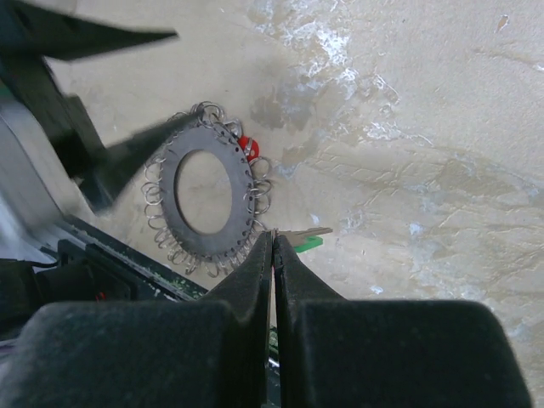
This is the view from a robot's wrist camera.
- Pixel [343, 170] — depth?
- 250 mm.
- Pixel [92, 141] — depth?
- 217 mm.
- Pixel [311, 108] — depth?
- 260 mm.
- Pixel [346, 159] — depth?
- 248 mm.
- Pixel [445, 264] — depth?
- 216 mm.
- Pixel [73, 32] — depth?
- 172 mm.
